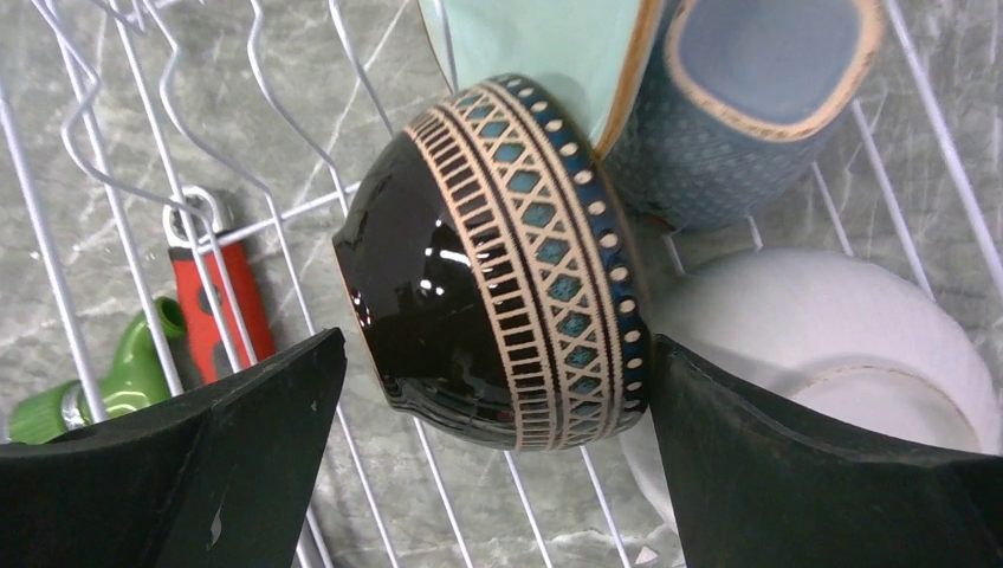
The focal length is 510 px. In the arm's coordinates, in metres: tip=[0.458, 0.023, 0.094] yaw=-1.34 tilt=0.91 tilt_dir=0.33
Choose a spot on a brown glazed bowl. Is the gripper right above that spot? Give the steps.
Brown glazed bowl: pixel (497, 272)
Going straight down, the gripper lands at: (491, 346)
Gap right in the image ≈ 0.008 m
Gap up in the image ≈ 0.019 m
Image right, in the arm's axes = (cos(yaw), sin(yaw)) = (cos(-1.34), sin(-1.34)) = (0.229, -0.973)
Image up, in the arm's axes = (-sin(yaw), cos(yaw)) = (0.973, 0.229)
Move = gap right * image right + gap up * image up = 0.008 * (0.229, -0.973) + 0.019 * (0.973, 0.229) = (0.020, -0.003) m
Target = tip + move = (0.458, 0.023) + (0.020, -0.003) = (0.478, 0.020) m
Distance to move = sqrt(0.020^2 + (-0.003)^2) = 0.02022 m
Lined up (within 0.02 m)? 0.02022 >= 0.02, so no
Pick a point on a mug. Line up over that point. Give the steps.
Mug: pixel (757, 107)
Going straight down, the gripper lands at: (491, 346)
Gap right in the image ≈ 0.064 m
Gap up in the image ≈ 0.055 m
Image right, in the arm's axes = (cos(yaw), sin(yaw)) = (cos(-1.34), sin(-1.34)) = (0.229, -0.973)
Image up, in the arm's axes = (-sin(yaw), cos(yaw)) = (0.973, 0.229)
Move = gap right * image right + gap up * image up = 0.064 * (0.229, -0.973) + 0.055 * (0.973, 0.229) = (0.068, -0.050) m
Target = tip + move = (0.458, 0.023) + (0.068, -0.050) = (0.526, -0.027) m
Distance to move = sqrt(0.068^2 + (-0.050)^2) = 0.084 m
Lined up before moving (within 0.02 m)? 0.084 >= 0.02, so no
